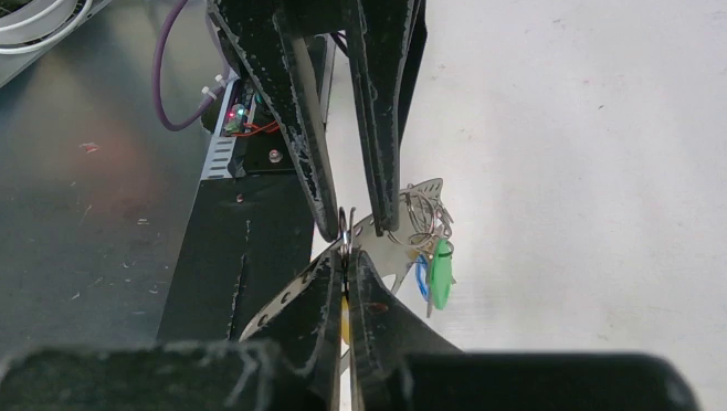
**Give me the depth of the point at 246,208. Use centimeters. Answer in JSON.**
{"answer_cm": 45.6}

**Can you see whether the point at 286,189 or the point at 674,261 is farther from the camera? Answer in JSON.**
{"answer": "point at 286,189"}

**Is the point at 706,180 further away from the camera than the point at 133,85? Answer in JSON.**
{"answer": false}

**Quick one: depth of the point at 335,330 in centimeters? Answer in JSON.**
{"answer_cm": 8.8}

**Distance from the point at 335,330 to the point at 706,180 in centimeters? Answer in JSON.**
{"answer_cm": 43.3}

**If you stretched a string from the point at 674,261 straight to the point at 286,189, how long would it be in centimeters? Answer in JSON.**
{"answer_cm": 33.2}

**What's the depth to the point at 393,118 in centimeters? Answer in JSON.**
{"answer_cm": 13.6}

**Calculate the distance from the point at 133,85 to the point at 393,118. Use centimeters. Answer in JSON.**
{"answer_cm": 54.9}

